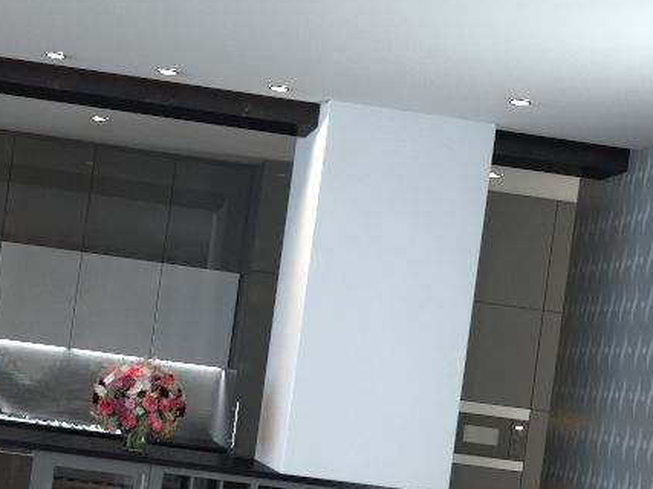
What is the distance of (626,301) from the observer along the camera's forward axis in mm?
7875

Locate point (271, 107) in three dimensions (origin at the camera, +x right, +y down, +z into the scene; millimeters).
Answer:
(-317, -771, 7787)

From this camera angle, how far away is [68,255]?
32.3 feet

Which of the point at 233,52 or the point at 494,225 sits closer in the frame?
the point at 233,52

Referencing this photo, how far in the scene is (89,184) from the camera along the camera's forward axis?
391 inches

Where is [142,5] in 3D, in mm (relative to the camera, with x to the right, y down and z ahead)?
(-807, -1049, 6004)

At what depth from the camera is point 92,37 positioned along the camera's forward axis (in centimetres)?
670

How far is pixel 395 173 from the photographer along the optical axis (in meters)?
7.61

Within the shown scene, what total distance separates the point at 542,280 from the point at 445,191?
105 inches

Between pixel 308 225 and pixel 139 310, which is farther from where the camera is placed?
pixel 139 310

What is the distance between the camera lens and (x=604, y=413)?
791 centimetres

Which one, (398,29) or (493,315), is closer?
(398,29)

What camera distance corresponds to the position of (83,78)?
24.9 feet

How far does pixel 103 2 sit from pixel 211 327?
4348 millimetres

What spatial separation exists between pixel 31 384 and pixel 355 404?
355 cm

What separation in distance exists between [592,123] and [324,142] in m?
1.40

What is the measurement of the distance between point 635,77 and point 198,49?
2036 mm

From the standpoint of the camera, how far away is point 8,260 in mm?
9766

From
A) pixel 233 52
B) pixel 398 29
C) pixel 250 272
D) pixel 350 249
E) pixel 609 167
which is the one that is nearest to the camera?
pixel 398 29

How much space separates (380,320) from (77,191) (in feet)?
10.8

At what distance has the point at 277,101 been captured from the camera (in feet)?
25.6

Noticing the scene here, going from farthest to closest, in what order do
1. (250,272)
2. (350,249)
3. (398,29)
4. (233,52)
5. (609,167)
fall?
(250,272)
(609,167)
(350,249)
(233,52)
(398,29)

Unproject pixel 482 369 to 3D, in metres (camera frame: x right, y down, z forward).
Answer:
(1.11, 0.90, 9.97)
